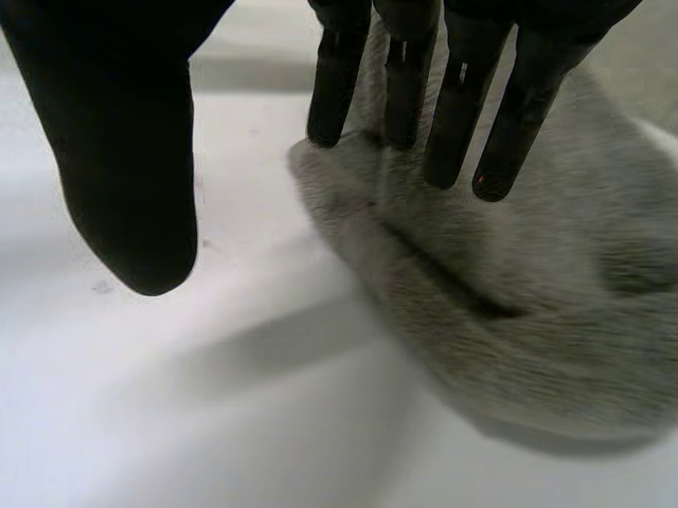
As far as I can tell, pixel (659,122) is 23.3 in from the camera.
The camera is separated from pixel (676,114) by 22.7 in.
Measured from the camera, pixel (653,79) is 23.2 in away.
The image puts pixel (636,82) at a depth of 23.7 in.
